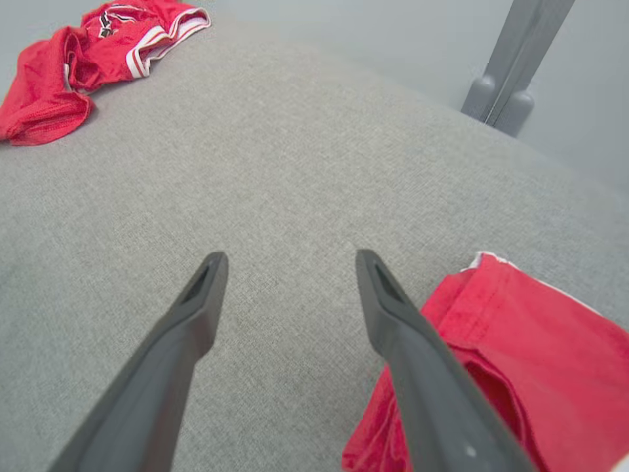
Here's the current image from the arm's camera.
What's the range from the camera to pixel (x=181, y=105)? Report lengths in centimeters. 33.1
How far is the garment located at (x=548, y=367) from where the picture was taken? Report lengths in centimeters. 15.1
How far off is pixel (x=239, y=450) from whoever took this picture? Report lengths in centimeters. 17.0
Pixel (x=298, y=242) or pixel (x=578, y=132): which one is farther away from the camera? pixel (x=578, y=132)
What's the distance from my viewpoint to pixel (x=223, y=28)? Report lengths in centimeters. 44.2
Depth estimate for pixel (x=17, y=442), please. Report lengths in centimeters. 18.1
